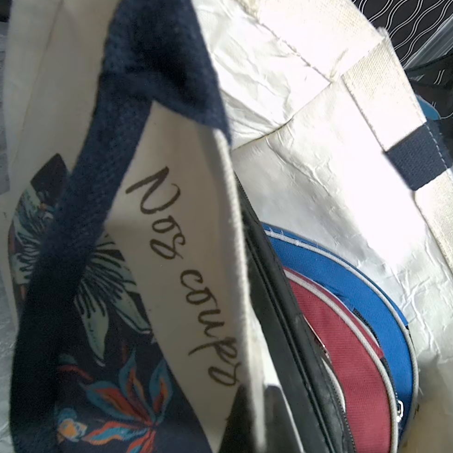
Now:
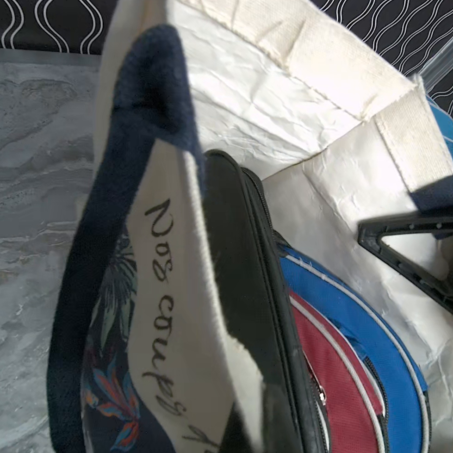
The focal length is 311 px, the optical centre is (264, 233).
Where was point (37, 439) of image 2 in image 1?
out of view
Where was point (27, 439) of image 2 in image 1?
out of view
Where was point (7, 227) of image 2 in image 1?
out of view
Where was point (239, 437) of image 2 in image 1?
on the gripper
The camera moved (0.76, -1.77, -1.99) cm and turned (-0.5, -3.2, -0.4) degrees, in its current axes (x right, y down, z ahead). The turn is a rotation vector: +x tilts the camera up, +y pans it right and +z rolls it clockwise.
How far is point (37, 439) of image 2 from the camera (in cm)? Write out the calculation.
Same point in image 1: out of view, so can't triangulate
Estimated depth ≈ 24.9 cm
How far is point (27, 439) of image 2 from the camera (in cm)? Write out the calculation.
Same point in image 1: out of view, so can't triangulate
Estimated depth ≈ 24.7 cm
